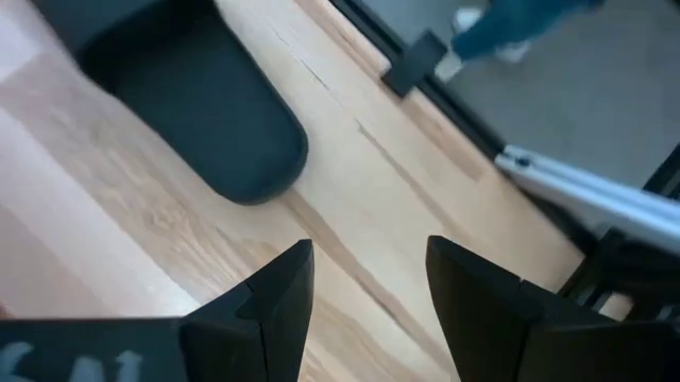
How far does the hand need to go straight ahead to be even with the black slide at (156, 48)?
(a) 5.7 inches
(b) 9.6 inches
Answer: a
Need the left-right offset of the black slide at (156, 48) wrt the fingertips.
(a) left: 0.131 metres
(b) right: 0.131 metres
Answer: a
